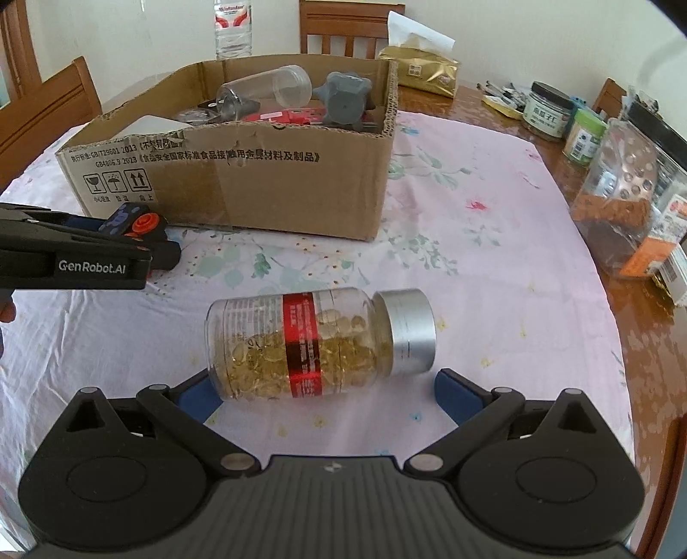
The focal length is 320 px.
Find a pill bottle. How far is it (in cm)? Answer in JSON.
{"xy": [325, 342], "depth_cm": 11.1}
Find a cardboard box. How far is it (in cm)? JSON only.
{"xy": [261, 175], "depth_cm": 16.8}
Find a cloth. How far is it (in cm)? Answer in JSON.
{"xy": [478, 229], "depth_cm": 21.8}
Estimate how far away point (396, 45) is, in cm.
39.9
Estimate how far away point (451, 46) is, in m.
0.328
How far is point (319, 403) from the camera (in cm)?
14.3
